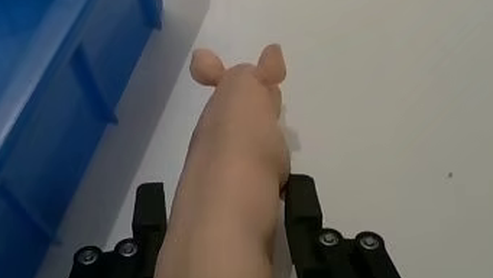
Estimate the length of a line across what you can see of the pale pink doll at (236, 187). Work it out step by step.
Physical size ≈ 2.9 cm
Opposite edges: (179, 184), (283, 190)
Size in pixels = √((283 − 179)² + (190 − 184)²) = 104 px
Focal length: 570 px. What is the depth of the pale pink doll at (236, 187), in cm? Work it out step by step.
Distance from the camera = focal length × physical size / size in pixels = 570 × 2.9 / 104 = 15.9 cm
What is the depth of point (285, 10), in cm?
24.6
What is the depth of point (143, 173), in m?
0.20
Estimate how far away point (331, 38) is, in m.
0.24
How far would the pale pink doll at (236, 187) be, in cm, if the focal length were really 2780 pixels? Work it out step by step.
Distance from the camera = focal length × physical size / size in pixels = 2780 × 2.9 / 104 = 77.5 cm
